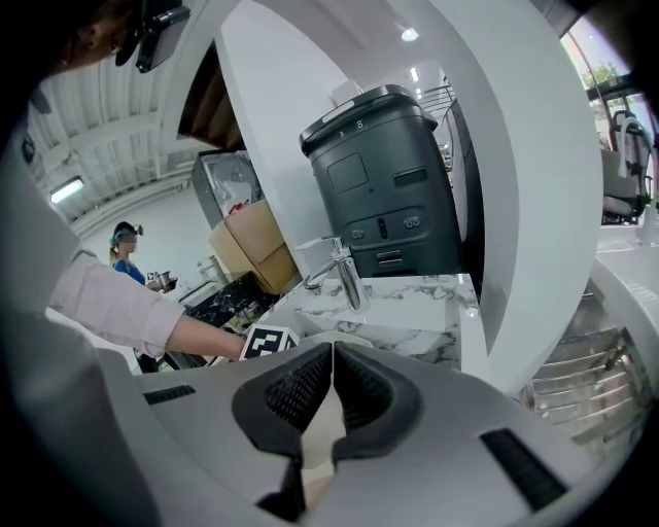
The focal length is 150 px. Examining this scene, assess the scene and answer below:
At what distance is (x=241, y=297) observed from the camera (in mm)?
730

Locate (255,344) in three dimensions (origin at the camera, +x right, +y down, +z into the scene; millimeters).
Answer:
(-116, 122, 208)

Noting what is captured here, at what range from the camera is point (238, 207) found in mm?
1044

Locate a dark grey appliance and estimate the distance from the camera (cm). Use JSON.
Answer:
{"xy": [386, 185], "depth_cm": 52.2}

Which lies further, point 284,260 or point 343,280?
point 284,260

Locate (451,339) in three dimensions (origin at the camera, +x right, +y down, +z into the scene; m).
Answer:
(0.198, 0.125, 0.206)

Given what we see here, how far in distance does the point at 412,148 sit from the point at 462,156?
1.478ft

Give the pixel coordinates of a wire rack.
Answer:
[587, 382]

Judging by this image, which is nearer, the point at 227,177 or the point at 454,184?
the point at 454,184

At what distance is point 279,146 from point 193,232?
2249 millimetres

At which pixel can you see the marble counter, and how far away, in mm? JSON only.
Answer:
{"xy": [412, 309], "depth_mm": 282}

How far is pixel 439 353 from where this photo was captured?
23.3 centimetres

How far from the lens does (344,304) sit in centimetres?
38.1

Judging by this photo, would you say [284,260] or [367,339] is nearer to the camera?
[367,339]

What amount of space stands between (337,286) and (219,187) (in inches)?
62.56

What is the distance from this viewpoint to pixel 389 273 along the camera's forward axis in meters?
0.676

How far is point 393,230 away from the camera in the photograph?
0.586 metres

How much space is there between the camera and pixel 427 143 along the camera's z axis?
1.384ft

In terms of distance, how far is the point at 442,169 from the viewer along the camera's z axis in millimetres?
459

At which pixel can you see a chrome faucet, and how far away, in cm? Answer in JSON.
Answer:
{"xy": [345, 273], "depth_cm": 30.1}

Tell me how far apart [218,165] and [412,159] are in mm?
1721

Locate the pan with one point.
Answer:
(164, 280)
